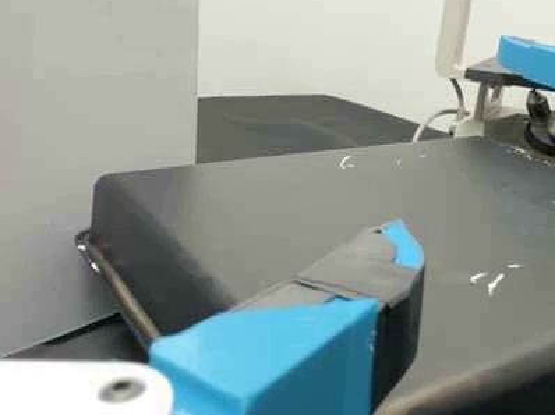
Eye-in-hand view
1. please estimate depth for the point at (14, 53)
approx. 371 mm
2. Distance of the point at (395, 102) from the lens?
approx. 1210 mm
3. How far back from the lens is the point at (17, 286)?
approx. 412 mm
